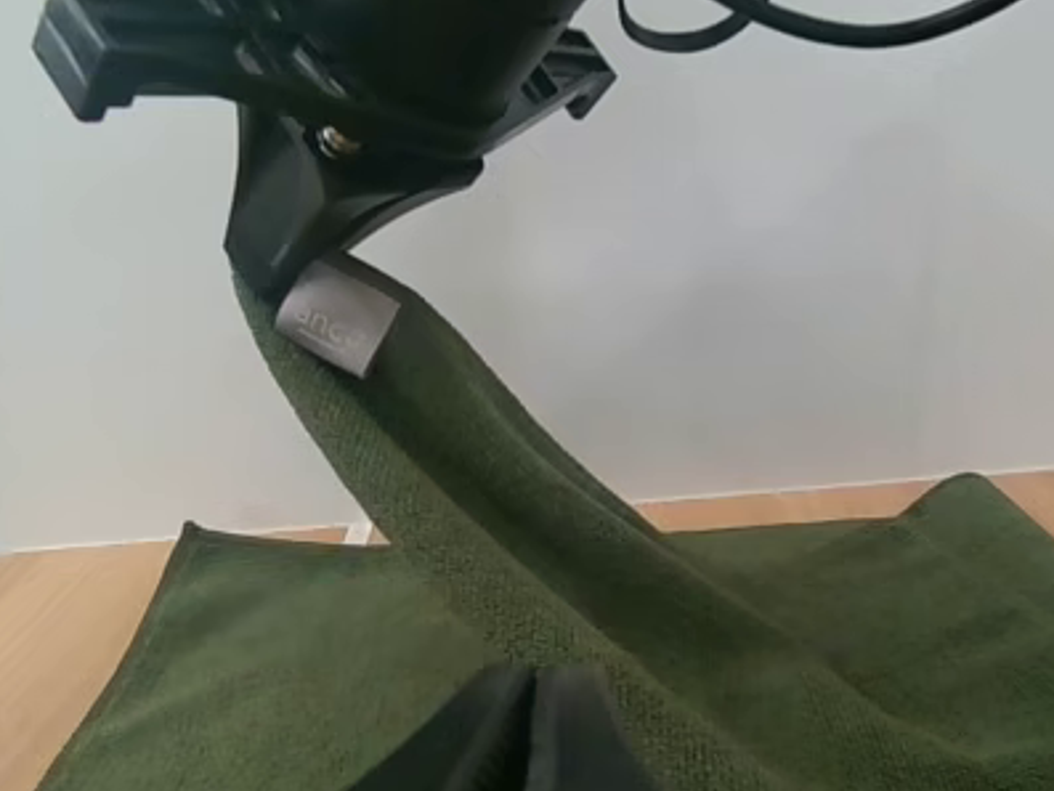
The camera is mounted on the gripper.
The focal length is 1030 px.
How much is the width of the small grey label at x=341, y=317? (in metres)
0.027 m
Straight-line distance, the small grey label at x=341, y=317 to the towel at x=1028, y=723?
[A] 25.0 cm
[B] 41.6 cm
[A] 25.0 cm
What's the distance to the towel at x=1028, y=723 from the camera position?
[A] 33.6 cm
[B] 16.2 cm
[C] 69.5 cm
[A] 33.6 cm
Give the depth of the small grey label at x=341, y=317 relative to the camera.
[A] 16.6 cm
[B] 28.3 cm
[B] 28.3 cm
